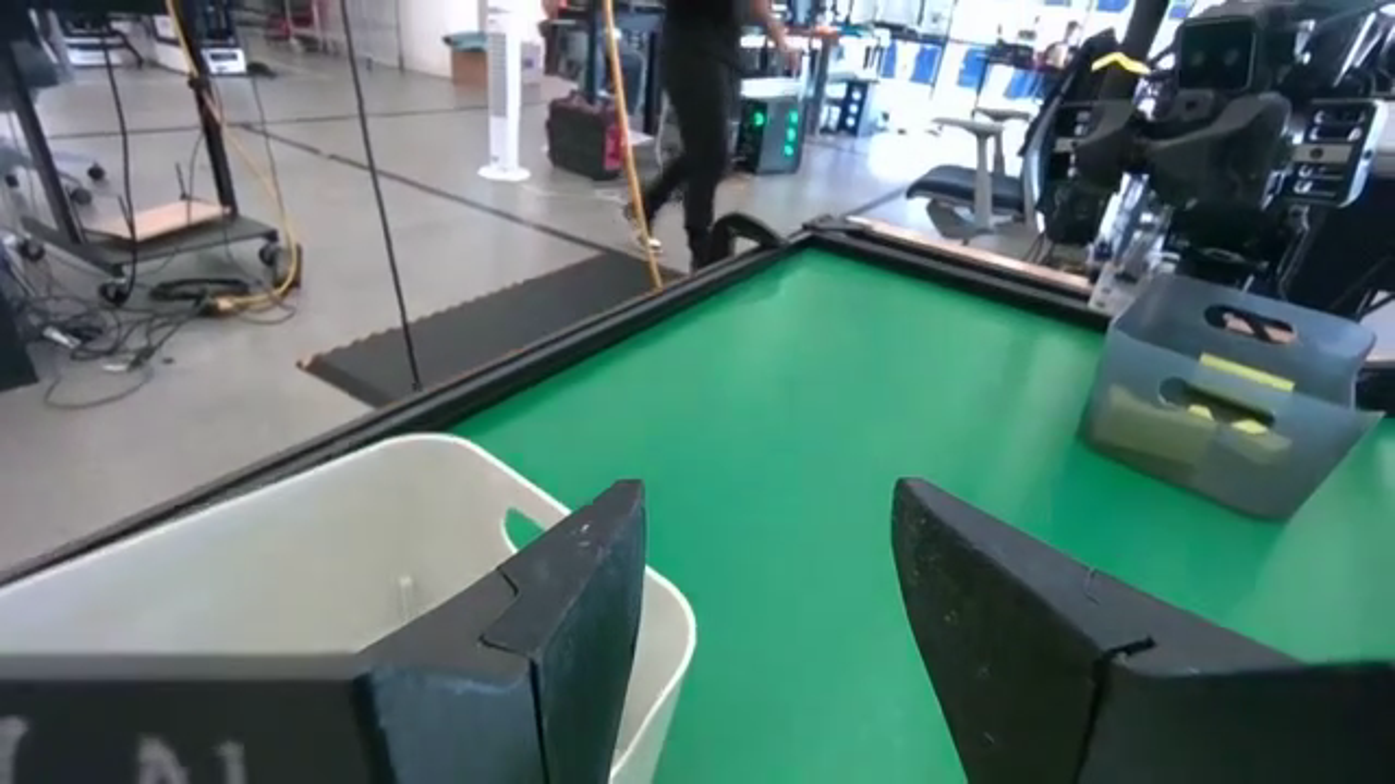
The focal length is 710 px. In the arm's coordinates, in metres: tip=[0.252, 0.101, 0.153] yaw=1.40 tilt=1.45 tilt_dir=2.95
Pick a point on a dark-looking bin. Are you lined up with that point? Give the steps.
Dark-looking bin: pixel (1223, 410)
Where the gripper would land if lowered straight down: below the picture
Offset right in the picture ≈ 0.303 m
Offset up in the picture ≈ 0.269 m
Picture right, in the arm's axes = (cos(yaw), sin(yaw)) = (cos(1.40), sin(1.40)) = (0.170, 0.985)
Picture up, in the arm's axes = (-sin(yaw), cos(yaw)) = (-0.985, 0.170)
Move = offset right × picture right + offset up × picture up = 0.303 × (0.170, 0.985) + 0.269 × (-0.985, 0.170) = (-0.213, 0.344) m
Target = tip + move = (0.252, 0.101) + (-0.213, 0.344) = (0.039, 0.445) m
Distance to move = √((-0.213)² + 0.344²) = 0.405 m
Lined up (within 0.02 m)? 0.405 ≥ 0.02, so no
